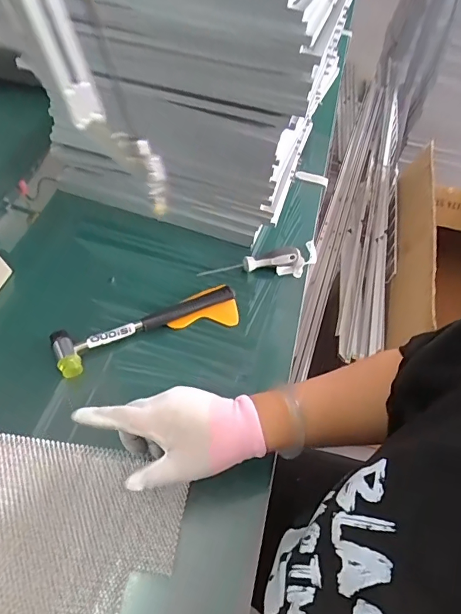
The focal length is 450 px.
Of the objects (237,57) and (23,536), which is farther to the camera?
(237,57)

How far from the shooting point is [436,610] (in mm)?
237

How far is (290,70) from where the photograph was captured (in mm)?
460

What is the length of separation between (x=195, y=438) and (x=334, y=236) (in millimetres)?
681

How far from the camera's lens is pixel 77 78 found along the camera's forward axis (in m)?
0.262

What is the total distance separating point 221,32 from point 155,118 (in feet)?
0.512

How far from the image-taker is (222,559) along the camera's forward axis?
0.502 metres

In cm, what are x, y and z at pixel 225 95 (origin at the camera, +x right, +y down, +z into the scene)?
(-0.5, -23.4, 49.8)

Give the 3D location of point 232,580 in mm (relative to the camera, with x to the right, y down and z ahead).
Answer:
(2, 306, 493)

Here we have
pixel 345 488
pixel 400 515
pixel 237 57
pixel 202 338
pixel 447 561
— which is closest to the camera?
pixel 447 561

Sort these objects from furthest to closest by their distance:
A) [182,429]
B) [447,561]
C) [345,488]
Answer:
1. [182,429]
2. [345,488]
3. [447,561]

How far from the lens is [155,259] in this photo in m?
0.816

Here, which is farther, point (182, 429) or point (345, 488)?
point (182, 429)

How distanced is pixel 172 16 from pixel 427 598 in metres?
0.527

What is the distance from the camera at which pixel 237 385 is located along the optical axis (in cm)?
98.9

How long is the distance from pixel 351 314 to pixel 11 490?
2.572 ft

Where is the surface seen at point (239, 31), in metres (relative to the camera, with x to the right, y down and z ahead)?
(0.009, -0.275, 0.449)

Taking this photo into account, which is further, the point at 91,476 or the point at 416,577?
the point at 91,476

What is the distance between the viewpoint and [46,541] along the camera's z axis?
41.9 cm

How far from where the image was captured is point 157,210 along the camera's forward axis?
0.929 feet

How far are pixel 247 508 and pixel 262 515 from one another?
0.077ft

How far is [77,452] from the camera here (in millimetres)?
446

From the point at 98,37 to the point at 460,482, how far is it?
545 millimetres
